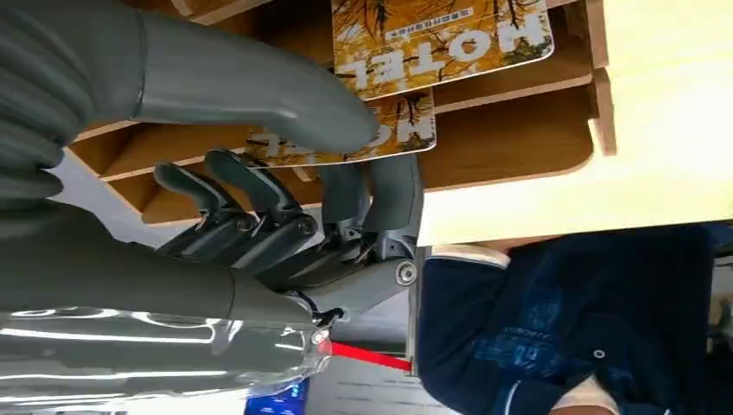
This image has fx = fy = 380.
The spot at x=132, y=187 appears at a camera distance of 19.5 centimetres.
